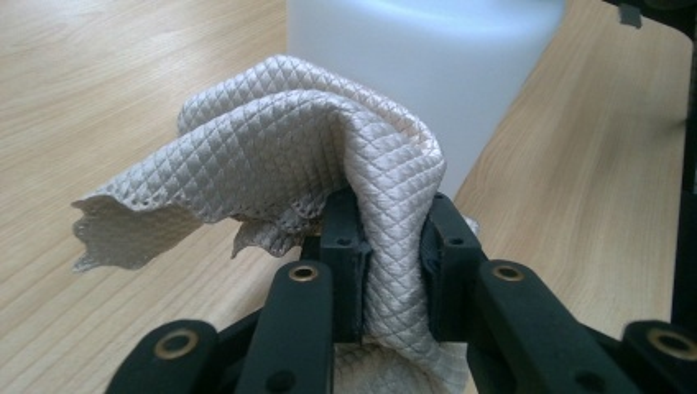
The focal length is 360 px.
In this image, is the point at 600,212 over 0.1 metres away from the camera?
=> yes
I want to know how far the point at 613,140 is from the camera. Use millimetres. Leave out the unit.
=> 260
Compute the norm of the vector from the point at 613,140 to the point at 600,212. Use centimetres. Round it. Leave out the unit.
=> 8
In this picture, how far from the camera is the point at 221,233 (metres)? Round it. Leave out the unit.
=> 0.18
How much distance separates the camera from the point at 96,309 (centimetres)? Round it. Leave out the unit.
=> 15
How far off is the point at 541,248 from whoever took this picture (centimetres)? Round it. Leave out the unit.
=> 20
